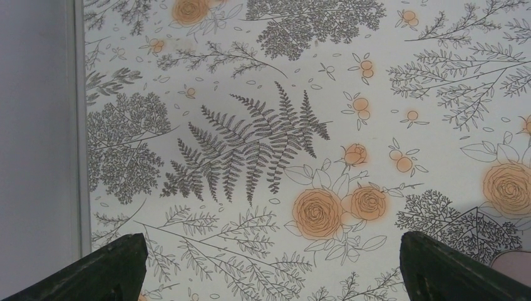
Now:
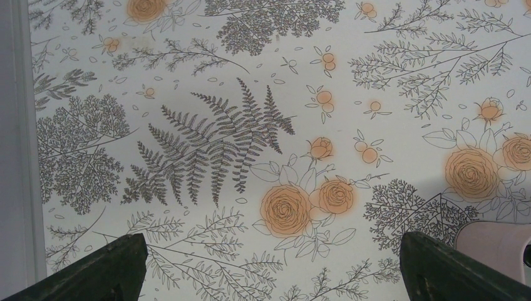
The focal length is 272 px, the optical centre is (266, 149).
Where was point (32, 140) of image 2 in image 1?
[82, 132]
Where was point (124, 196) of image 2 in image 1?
[164, 190]
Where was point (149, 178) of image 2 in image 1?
[187, 174]
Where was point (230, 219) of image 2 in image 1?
[263, 218]
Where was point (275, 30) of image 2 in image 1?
[314, 36]
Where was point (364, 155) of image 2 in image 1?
[398, 164]
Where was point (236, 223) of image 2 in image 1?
[268, 222]
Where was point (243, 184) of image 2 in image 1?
[276, 185]
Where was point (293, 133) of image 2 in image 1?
[328, 138]
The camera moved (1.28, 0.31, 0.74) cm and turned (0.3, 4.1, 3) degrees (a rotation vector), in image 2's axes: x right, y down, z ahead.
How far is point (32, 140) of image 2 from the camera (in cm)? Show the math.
Same point in image 1: (82, 132)
Lens distortion: small
With the camera's turn undone = (82, 132) rotated by (-0.3, -4.1, -3) degrees = (52, 143)
Parallax in x = 52 − 32 = 20 px
Pixels from centre = 52 − 266 = -214 px
Depth = (focal length × move right − pixels from centre × move ahead) / parallax = (272 × 1.28 − (-214) × 0.74) / 20 = (348.16 − (-158.36)) / 20 = 506.52 / 20 = 25.3 cm
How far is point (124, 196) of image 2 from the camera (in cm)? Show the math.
Same point in image 1: (164, 190)
Lens distortion: small
With the camera's turn undone = (164, 190) rotated by (-0.3, -4.1, -3) degrees = (143, 199)
Parallax in x = 143 − 124 = 19 px
Pixels from centre = 143 − 266 = -123 px
Depth = (focal length × move right − pixels from centre × move ahead) / parallax = (272 × 1.28 − (-123) × 0.74) / 19 = (348.16 − (-91.02)) / 19 = 439.18 / 19 = 23.1 cm
